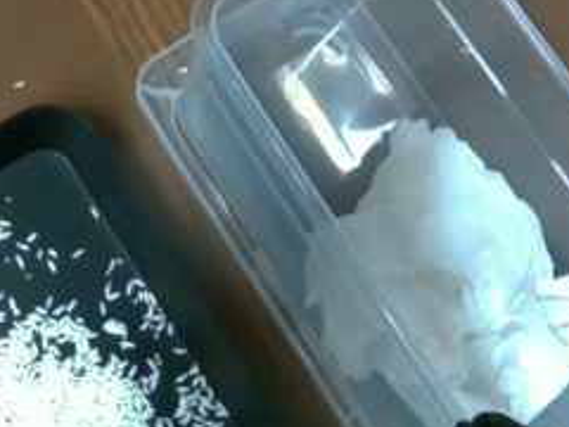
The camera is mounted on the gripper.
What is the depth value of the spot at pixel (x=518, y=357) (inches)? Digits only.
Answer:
16.0
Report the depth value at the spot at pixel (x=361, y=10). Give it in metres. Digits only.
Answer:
0.425
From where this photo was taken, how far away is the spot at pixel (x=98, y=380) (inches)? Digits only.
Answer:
14.2
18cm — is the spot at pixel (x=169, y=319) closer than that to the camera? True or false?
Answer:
False.
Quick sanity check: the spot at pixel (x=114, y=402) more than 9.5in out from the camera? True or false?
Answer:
True.
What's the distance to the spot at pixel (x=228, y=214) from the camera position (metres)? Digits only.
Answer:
0.400
